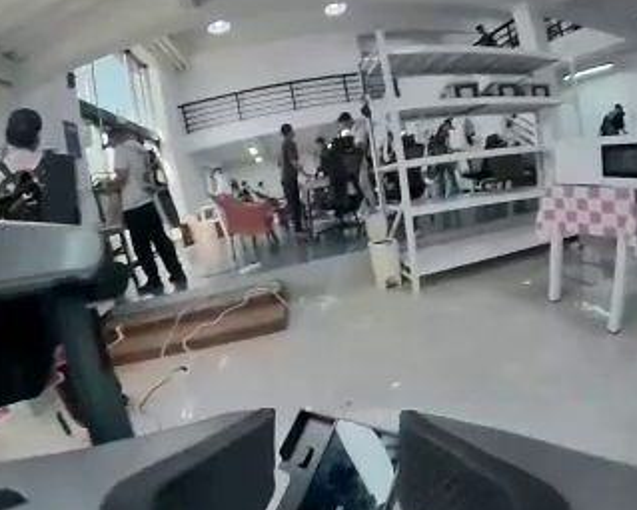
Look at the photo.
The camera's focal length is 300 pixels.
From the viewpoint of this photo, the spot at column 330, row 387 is 1.426 meters away.
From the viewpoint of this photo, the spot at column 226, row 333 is 2.072 meters away.
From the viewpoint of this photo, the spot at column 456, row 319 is 1.778 meters away.
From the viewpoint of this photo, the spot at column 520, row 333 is 1.450 meters away.
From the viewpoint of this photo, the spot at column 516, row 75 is 2.555 meters away.
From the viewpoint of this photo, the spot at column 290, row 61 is 6.988 meters away.
